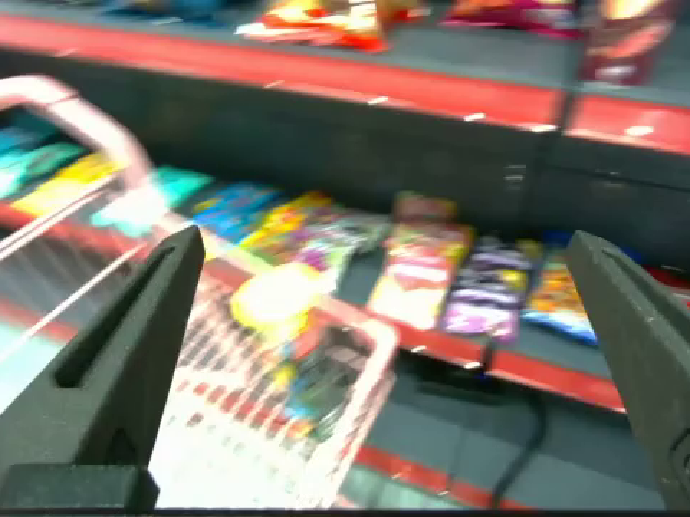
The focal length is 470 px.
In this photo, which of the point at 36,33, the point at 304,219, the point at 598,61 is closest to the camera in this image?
the point at 598,61

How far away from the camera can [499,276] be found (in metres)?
0.805

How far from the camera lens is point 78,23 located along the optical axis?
669 millimetres

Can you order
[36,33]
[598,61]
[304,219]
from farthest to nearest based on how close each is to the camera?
1. [304,219]
2. [36,33]
3. [598,61]

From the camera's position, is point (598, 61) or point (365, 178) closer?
point (598, 61)

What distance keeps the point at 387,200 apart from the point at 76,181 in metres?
0.694

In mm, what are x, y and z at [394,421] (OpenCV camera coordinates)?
(115, 369, 1044)

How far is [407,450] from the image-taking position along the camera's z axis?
1004 mm

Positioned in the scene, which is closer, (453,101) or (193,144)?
(453,101)

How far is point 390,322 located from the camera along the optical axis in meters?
0.760

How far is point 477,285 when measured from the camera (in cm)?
79.3

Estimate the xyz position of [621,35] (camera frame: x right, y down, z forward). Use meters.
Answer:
(0.270, -0.218, 0.445)

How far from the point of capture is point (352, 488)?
1.034 meters

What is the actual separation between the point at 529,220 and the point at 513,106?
46.2 cm

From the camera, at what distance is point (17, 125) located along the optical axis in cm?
120.8

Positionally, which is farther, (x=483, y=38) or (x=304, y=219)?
(x=304, y=219)

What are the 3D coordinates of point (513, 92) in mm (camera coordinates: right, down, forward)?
(172, -168, 466)

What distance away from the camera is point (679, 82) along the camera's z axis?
461 millimetres

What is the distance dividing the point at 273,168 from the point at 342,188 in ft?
0.540

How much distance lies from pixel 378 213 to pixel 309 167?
17.9cm

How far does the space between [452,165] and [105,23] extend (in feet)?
1.975

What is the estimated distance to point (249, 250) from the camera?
85.8cm

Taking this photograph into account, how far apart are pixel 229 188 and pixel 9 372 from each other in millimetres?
853
